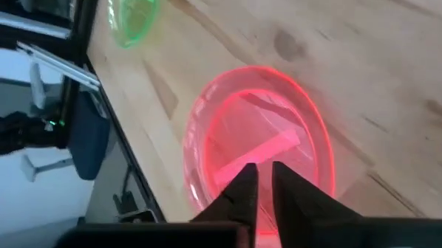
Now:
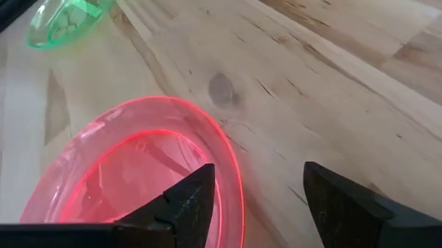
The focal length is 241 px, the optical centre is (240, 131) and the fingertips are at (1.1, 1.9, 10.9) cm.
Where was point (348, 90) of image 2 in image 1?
[402, 19]
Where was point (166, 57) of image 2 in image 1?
[229, 26]
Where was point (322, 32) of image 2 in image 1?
out of view
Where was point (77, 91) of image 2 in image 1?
[173, 75]
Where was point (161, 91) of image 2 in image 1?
[236, 58]
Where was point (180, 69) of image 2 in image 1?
[246, 35]
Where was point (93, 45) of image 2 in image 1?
[165, 30]
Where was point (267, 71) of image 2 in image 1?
[322, 18]
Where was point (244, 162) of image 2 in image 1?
[320, 102]
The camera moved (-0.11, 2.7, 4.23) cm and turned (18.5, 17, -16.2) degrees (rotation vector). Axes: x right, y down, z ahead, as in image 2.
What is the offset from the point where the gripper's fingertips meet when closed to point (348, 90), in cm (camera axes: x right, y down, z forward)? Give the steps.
In image 1: (402, 19)
Lens distortion: small
With the camera's turn undone = (402, 19) rotated by (-18.5, -17, 16.2) degrees = (317, 142)
Parallax in y = 142 − 90 = 52 px
Pixels from centre = 142 − 131 = 11 px
Depth = (focal length × move down − pixels from centre × move ahead) / parallax = (241 × 2.7 − 11 × 4.23) / 52 = (650.7 − 46.53) / 52 = 604.17 / 52 = 11.6 cm
Right of the camera = (x − centre x) × depth / focal length = (348 − 240) × 11.6 / 241 = 5.2 cm
Down from the camera = (y − centre y) × depth / focal length = (90 − 131) × 11.6 / 241 = -2.0 cm
From the fingertips = (right, down, depth) − fingertips = (5.2, -2.0, 11.6) − (1.1, 1.9, 10.9) = (4.1, -3.9, 0.7) cm
Is that point where the fingertips would close? no
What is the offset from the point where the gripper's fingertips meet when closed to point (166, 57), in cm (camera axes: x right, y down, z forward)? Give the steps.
In image 1: (229, 26)
Lens distortion: small
With the camera's turn undone = (229, 26) rotated by (-18.5, -17, 16.2) degrees = (177, 98)
Parallax in y = 98 − 57 = 41 px
Pixels from centre = 98 − 131 = -33 px
Depth = (focal length × move down − pixels from centre × move ahead) / parallax = (241 × 2.7 − (-33) × 4.23) / 41 = (650.7 − (-139.59)) / 41 = 790.29 / 41 = 19.3 cm
Right of the camera = (x − centre x) × depth / focal length = (166 − 240) × 19.3 / 241 = -5.9 cm
Down from the camera = (y − centre y) × depth / focal length = (57 − 131) × 19.3 / 241 = -5.9 cm
From the fingertips = (right, down, depth) − fingertips = (-5.9, -5.9, 19.3) − (1.1, 1.9, 10.9) = (-7.0, -7.8, 8.4) cm
Is that point where the fingertips would close? no
